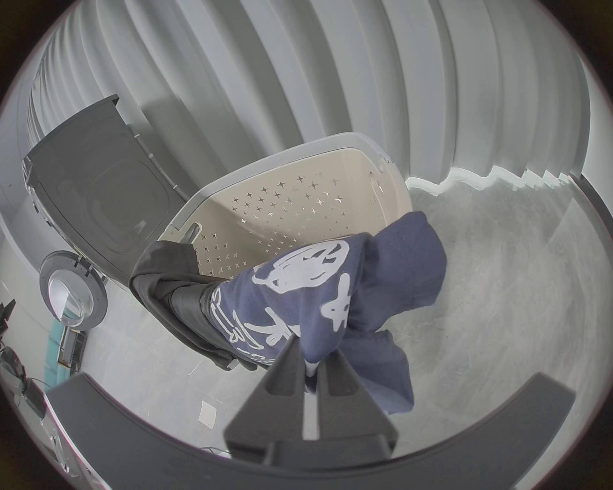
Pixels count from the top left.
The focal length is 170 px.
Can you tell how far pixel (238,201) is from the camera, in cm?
35.7cm
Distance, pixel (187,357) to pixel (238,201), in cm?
59.9cm
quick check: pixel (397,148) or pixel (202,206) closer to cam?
pixel (202,206)
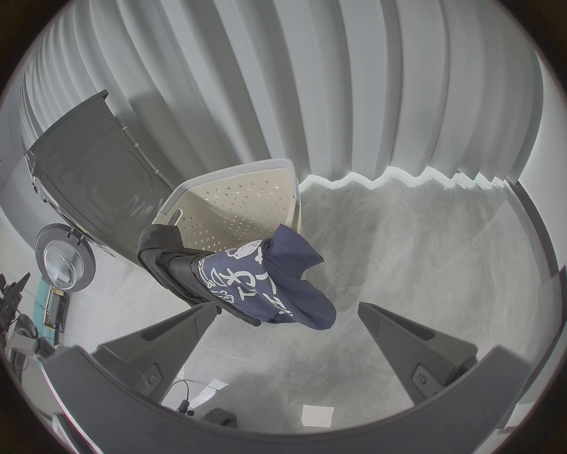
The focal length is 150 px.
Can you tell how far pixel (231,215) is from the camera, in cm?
52.2cm
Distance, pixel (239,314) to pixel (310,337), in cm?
22.9cm
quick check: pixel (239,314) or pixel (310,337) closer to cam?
pixel (239,314)
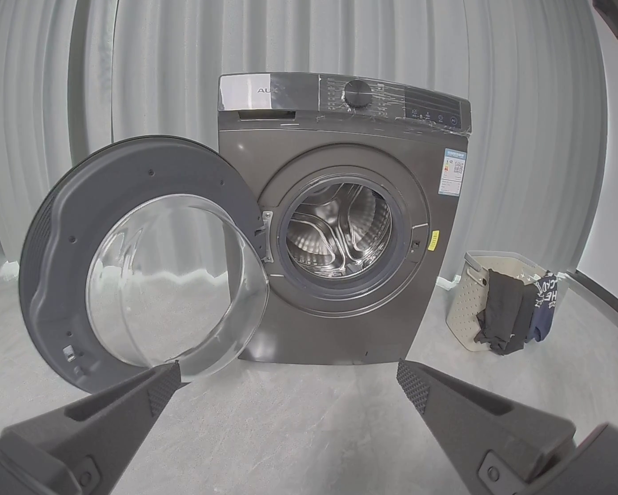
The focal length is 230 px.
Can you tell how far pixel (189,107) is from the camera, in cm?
85.4cm
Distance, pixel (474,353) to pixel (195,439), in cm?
105.4cm
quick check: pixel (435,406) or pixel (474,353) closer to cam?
pixel (435,406)
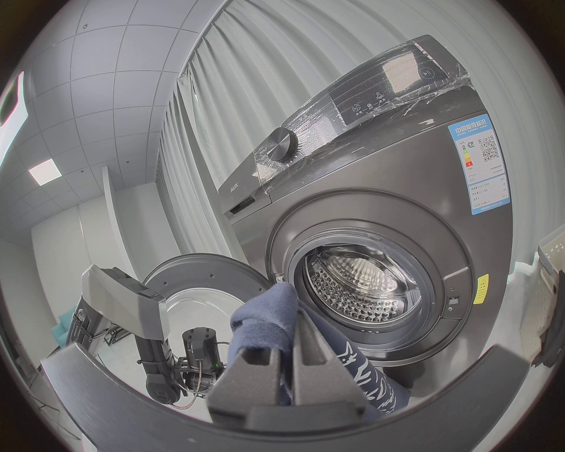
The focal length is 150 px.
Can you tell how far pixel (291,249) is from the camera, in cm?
34.5cm
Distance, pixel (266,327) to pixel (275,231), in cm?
29.0cm
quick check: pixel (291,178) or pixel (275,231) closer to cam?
pixel (291,178)
